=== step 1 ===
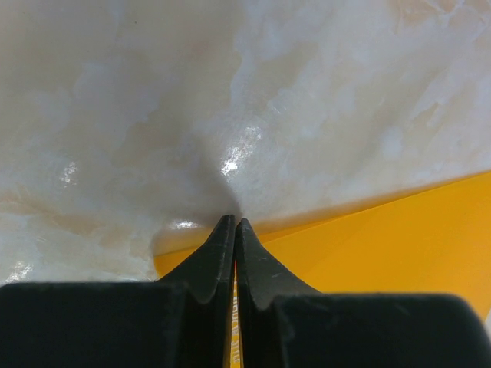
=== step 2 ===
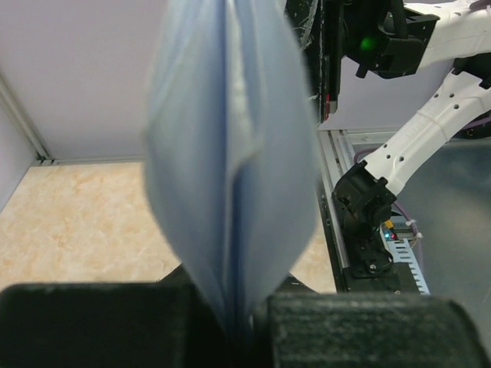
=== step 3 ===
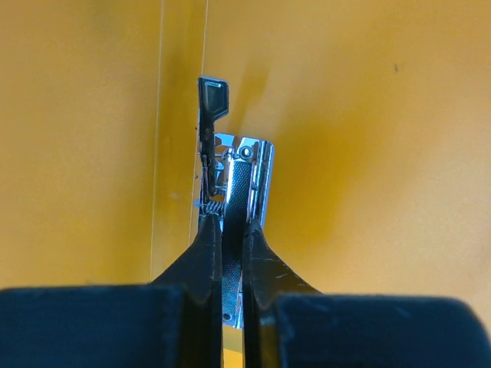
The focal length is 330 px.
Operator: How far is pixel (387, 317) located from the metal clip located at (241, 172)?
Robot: Around 11.2 centimetres.
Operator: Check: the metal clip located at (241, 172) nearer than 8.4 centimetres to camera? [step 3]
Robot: No
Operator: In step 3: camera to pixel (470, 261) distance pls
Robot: It's about 17.9 centimetres away.
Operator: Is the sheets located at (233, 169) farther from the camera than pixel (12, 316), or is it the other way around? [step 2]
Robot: the sheets located at (233, 169)
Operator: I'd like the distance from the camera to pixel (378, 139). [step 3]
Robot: I'd say 15.7 centimetres.
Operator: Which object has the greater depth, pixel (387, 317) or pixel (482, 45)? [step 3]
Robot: Pixel (482, 45) is farther.
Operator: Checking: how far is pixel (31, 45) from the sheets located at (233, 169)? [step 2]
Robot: Somewhere around 81.9 centimetres.
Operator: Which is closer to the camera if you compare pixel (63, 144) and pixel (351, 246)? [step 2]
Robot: Pixel (351, 246) is closer.
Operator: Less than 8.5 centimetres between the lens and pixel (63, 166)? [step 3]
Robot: No
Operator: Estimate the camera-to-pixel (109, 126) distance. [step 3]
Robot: It's roughly 14.8 centimetres from the lens.
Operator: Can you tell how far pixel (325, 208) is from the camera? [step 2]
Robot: The camera is 68.1 centimetres from pixel (325, 208).
